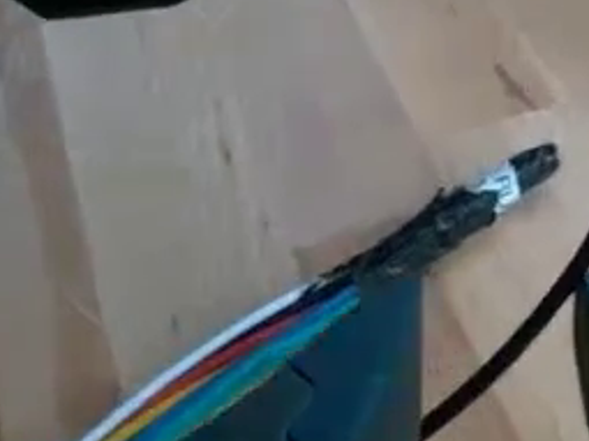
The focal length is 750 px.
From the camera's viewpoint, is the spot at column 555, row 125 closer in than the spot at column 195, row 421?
No.
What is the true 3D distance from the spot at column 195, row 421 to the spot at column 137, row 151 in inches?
2.9 in.
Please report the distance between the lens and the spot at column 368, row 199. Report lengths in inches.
7.5 in.
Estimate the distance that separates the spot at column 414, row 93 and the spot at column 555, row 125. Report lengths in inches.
1.6 in.
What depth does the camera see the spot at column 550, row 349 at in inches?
6.5 in.
